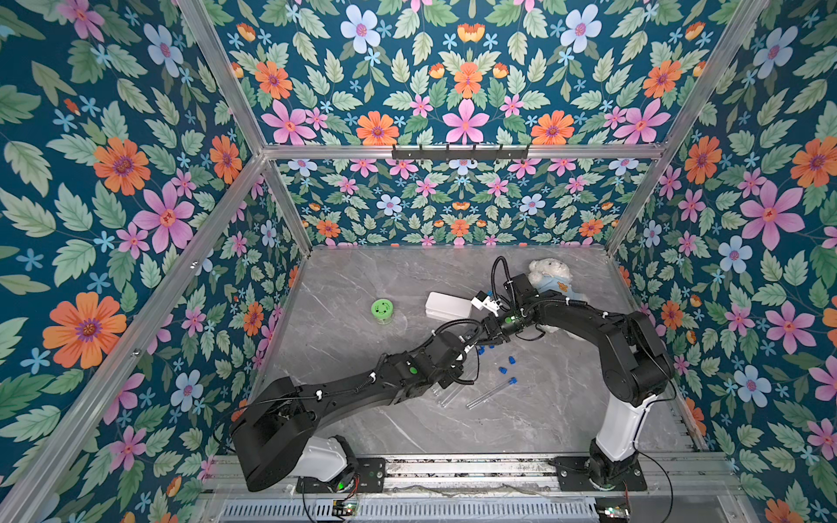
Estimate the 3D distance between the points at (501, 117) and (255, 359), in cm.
100.2
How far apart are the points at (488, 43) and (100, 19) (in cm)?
71.9
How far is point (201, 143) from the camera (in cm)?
74.2
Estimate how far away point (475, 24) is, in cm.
72.0
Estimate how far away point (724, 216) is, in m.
0.777
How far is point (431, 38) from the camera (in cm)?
74.0
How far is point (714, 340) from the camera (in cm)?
81.8
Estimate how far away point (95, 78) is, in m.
0.523
